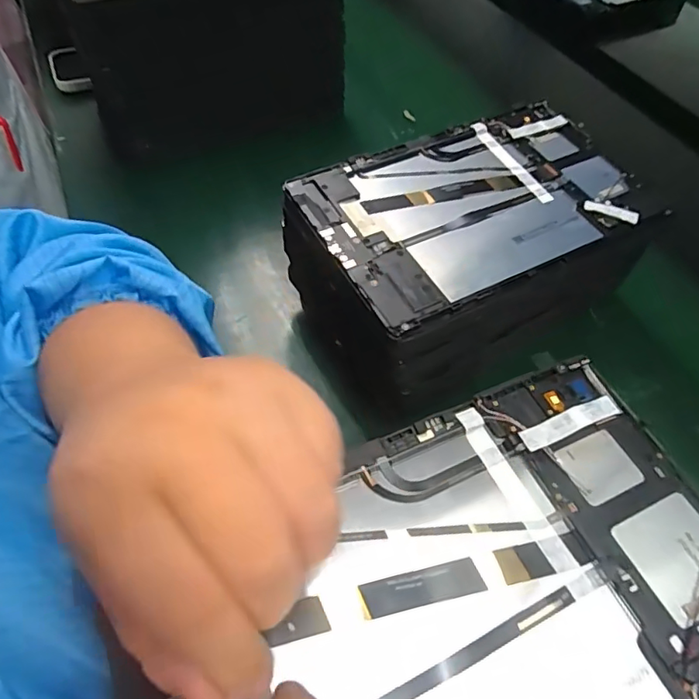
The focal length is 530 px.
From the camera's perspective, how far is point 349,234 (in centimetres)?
34.5

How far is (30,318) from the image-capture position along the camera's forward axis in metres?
0.223

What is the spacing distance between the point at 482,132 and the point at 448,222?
107 mm

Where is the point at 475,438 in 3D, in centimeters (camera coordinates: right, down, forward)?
(5.7, 4.0, 24.0)

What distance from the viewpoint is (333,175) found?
1.236 ft

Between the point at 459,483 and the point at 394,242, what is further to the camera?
the point at 394,242

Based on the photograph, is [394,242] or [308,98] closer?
[394,242]

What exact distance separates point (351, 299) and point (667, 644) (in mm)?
273

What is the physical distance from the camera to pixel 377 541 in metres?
0.213

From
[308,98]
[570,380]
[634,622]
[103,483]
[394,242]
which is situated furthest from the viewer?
[308,98]

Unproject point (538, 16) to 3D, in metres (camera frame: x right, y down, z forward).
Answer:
(0.319, -0.560, 0.898)

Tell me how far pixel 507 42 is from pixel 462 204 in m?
0.724

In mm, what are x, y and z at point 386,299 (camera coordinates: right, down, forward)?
(22, -30, 318)

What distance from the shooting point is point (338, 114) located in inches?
23.98

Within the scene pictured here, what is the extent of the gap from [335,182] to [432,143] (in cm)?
9.0

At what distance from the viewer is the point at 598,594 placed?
0.206 meters

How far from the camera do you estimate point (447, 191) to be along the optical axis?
37.6 centimetres

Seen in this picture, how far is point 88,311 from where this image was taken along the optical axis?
0.747 ft

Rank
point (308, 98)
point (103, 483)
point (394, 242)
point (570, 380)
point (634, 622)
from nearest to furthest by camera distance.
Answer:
point (103, 483)
point (634, 622)
point (570, 380)
point (394, 242)
point (308, 98)

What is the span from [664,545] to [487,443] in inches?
3.16

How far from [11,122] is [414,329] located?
0.421 metres

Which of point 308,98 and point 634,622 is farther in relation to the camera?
point 308,98

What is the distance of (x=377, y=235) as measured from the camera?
0.345m
